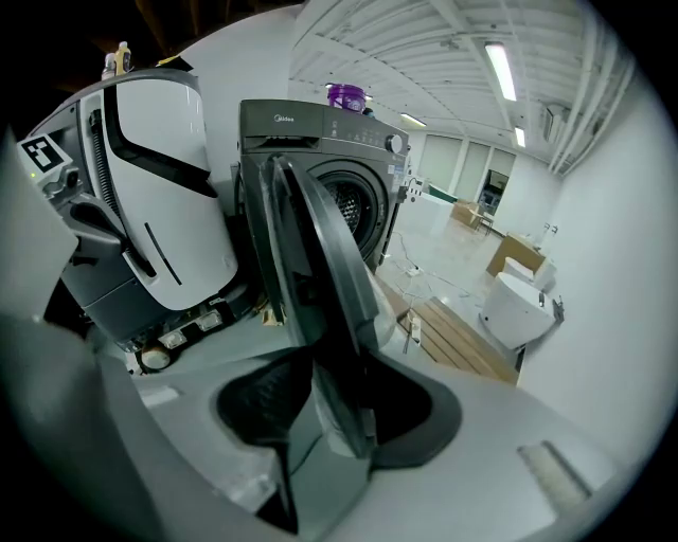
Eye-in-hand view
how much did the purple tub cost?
can't tell from the photo

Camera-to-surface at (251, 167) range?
roughly 31.9 centimeters

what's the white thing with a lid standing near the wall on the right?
it looks like a white toilet.

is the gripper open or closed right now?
it looks open

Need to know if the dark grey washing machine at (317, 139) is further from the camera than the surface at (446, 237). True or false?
false

